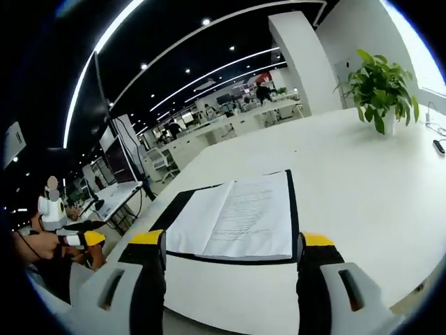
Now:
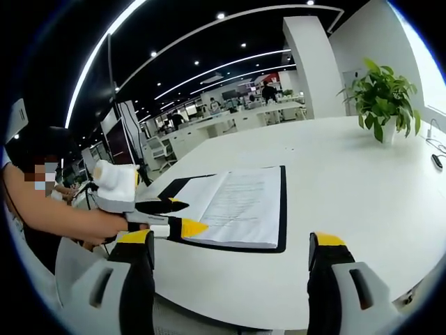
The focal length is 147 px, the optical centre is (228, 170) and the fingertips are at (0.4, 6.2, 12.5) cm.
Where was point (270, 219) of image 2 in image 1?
[282, 229]
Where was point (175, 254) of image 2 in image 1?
[189, 271]
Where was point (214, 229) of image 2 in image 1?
[226, 244]
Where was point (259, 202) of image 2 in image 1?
[269, 211]
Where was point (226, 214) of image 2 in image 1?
[236, 227]
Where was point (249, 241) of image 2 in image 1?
[263, 254]
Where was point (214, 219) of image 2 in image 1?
[225, 233]
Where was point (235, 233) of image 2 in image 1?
[248, 247]
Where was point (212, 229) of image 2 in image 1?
[224, 245]
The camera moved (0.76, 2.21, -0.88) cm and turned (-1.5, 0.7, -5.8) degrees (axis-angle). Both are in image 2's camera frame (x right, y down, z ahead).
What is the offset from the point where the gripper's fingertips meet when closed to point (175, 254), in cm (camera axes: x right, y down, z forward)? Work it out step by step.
Same point in image 1: (189, 271)
Lens distortion: too large to triangulate
Estimated depth ≈ 27.2 cm
Right of the camera ≈ -11.7 cm
Down from the camera ≈ 18.5 cm
Offset = (right, down, depth) − fingertips = (-11.7, 18.5, 27.2) − (0.4, 6.2, 12.5) = (-12.1, 12.3, 14.7) cm
Between the fingers? no
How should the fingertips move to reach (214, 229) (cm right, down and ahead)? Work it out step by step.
Same point in image 1: (226, 244)
Lens distortion: too large to triangulate
Estimated depth ≈ 30.0 cm
Right of the camera ≈ -3.2 cm
Down from the camera ≈ 12.7 cm
Offset = (right, down, depth) − fingertips = (-3.2, 12.7, 30.0) − (0.4, 6.2, 12.5) = (-3.6, 6.5, 17.5) cm
Between the fingers? no
